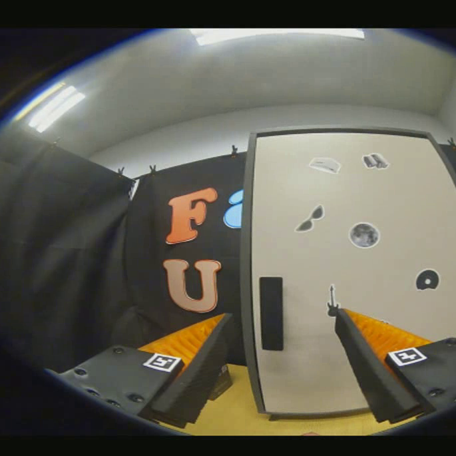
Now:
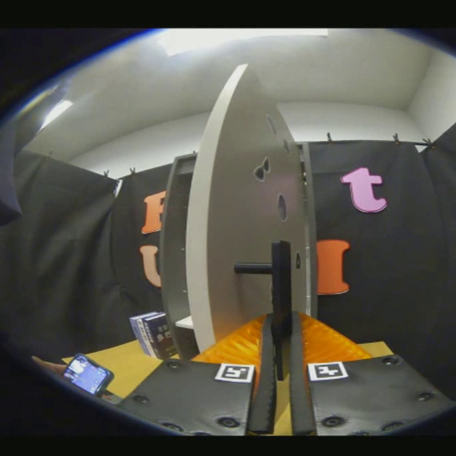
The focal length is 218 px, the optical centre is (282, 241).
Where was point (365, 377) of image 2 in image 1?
on the gripper
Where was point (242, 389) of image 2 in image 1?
on the gripper
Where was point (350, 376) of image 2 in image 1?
on the gripper
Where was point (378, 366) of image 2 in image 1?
on the gripper
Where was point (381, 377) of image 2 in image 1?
on the gripper
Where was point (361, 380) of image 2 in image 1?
on the gripper
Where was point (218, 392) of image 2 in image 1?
on the gripper
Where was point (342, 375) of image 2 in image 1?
on the gripper
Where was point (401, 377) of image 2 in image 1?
on the gripper
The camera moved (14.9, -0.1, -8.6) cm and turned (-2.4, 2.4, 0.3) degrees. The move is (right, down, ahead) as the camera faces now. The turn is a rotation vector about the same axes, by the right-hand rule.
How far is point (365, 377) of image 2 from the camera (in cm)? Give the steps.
Match in image 1: it moves with the camera, so can't triangulate
Depth by eye ≈ 5.8 cm
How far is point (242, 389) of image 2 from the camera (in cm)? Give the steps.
Match in image 1: it moves with the camera, so can't triangulate
Depth by eye ≈ 5.6 cm
